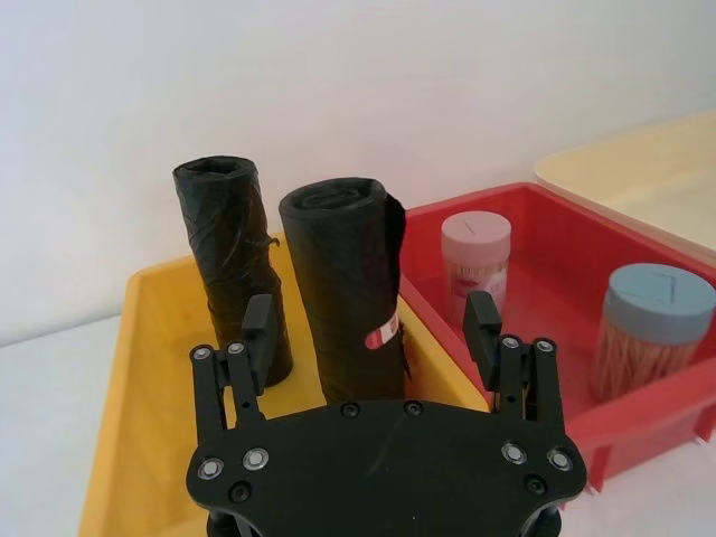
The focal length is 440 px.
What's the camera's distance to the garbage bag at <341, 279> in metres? 0.205 metres from the camera.
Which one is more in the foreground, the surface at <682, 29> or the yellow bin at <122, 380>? The yellow bin at <122, 380>, I think.
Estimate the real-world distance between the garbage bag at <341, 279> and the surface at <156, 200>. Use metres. It's about 0.257 metres.
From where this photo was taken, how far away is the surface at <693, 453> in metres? About 0.266 metres.
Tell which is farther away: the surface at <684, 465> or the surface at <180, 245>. The surface at <180, 245> is the farther one.
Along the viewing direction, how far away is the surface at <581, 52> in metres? Maybe 0.508 metres.
